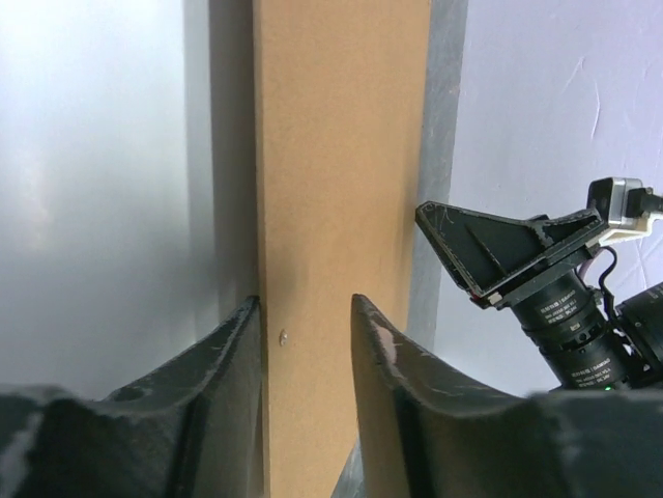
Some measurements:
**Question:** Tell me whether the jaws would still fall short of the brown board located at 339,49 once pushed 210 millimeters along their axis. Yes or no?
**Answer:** no

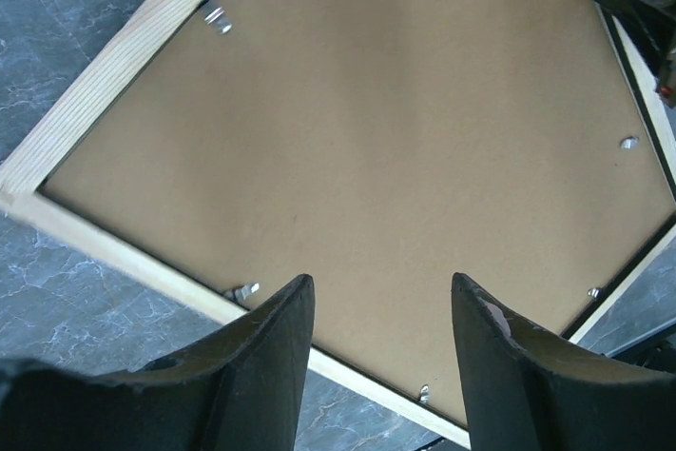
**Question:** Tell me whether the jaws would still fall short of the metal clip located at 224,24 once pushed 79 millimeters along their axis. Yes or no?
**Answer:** yes

